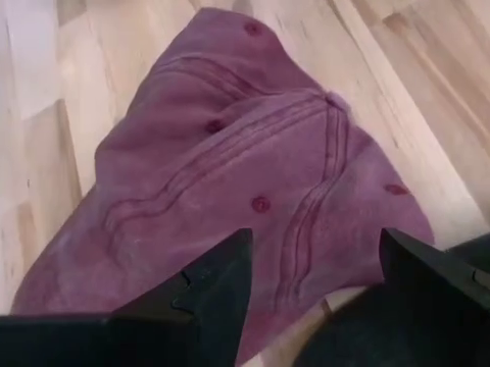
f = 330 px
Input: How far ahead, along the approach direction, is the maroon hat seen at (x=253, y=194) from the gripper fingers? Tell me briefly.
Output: Close to 5.2 cm.
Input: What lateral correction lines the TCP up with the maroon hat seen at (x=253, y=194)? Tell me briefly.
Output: For the maroon hat seen at (x=253, y=194): 2.8 cm to the left.
